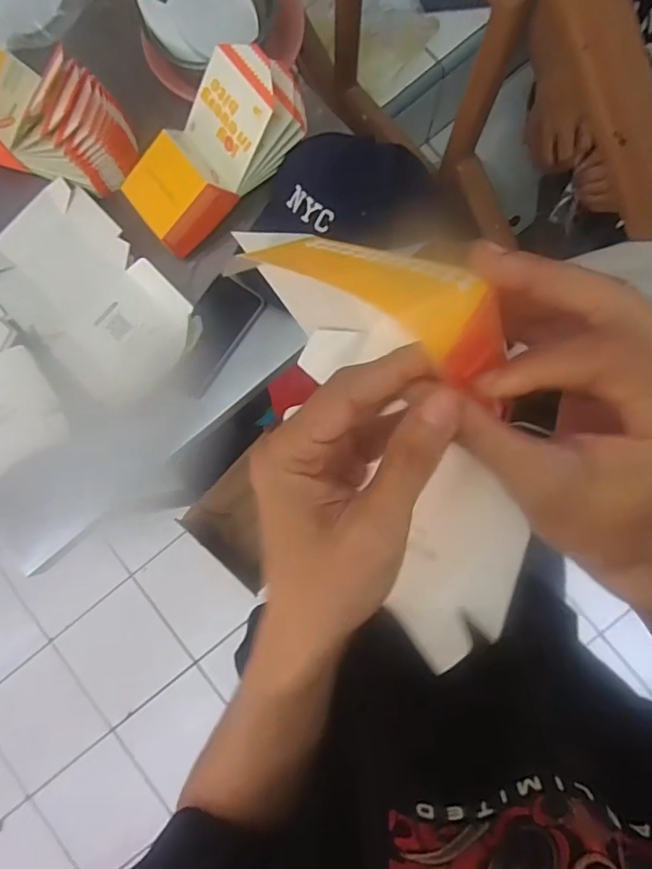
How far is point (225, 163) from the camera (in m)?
0.568
